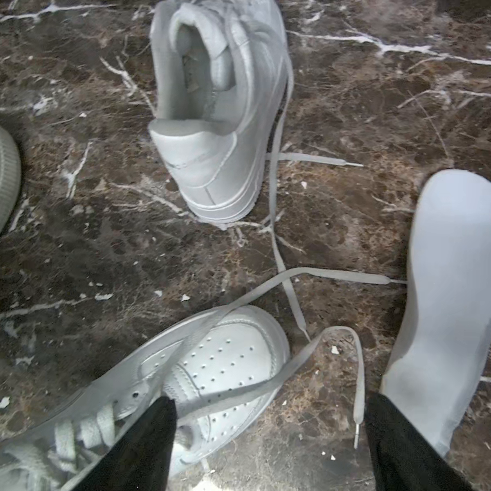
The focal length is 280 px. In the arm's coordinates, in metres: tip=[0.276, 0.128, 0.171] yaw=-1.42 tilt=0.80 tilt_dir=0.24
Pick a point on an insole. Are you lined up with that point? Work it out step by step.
Insole: pixel (451, 297)
Where the gripper would land, going straight down: (280, 381)
Error right in the picture ≈ 0.139 m
Error up in the picture ≈ 0.060 m
Picture right, in the arm's axes = (cos(yaw), sin(yaw)) = (cos(-1.42), sin(-1.42)) = (0.150, -0.989)
Picture up, in the arm's axes = (-sin(yaw), cos(yaw)) = (0.989, 0.150)
Move = error right × picture right + error up × picture up = 0.139 × (0.150, -0.989) + 0.060 × (0.989, 0.150) = (0.080, -0.128) m
New position = tip + move = (0.276, 0.128) + (0.080, -0.128) = (0.356, 0.000) m
Length of the move = √(0.080² + (-0.128)²) = 0.151 m
Lined up (within 0.02 m)? 0.151 ≥ 0.02, so no
